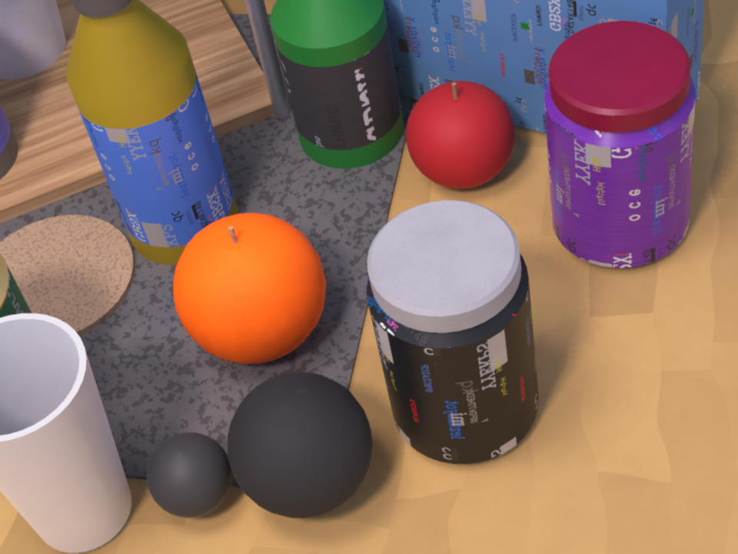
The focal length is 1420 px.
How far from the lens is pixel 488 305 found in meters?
0.591

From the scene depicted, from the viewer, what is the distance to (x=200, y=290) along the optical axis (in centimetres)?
68.3

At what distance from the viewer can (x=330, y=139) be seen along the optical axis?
0.793m

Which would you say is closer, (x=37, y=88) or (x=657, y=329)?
(x=657, y=329)

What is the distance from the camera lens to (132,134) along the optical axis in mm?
704

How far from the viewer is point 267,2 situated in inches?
36.30

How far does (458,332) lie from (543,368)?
0.391 ft

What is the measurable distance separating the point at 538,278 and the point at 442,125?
0.313ft

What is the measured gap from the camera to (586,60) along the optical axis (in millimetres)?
678

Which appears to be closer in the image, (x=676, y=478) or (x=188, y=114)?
(x=676, y=478)

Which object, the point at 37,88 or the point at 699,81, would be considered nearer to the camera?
the point at 699,81

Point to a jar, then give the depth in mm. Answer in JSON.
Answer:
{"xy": [454, 330], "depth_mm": 595}

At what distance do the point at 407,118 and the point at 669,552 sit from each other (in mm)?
313

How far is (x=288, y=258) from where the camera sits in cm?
68.7

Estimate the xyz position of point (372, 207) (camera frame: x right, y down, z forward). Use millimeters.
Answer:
(2, -39, 787)

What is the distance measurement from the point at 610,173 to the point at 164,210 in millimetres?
234

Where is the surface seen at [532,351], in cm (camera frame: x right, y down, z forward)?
(7.4, 3.4, 64.5)

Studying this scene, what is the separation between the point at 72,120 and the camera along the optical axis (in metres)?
0.856

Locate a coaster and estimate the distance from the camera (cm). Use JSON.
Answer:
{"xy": [71, 268], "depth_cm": 78.4}
